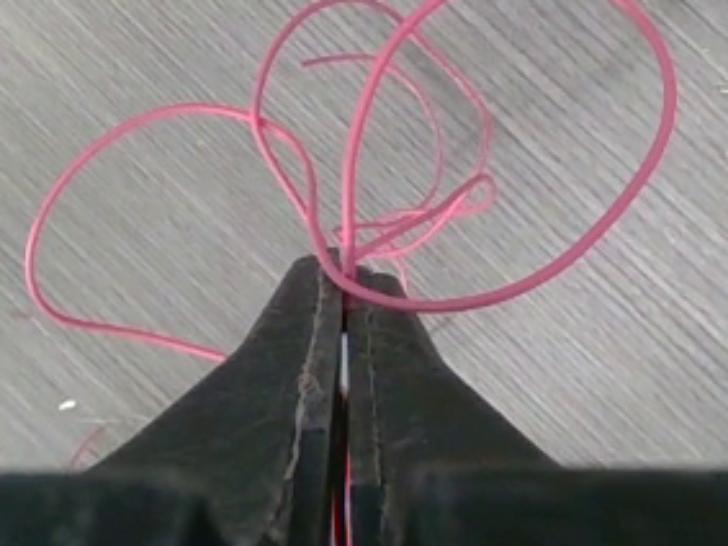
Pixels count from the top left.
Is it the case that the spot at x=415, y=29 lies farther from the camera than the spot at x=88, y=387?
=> no
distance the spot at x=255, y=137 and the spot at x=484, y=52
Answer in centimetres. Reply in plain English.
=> My estimate is 6.9 centimetres.
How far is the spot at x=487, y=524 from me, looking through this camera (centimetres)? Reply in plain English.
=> Maybe 3.5 centimetres.
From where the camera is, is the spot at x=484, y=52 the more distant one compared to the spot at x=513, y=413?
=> no
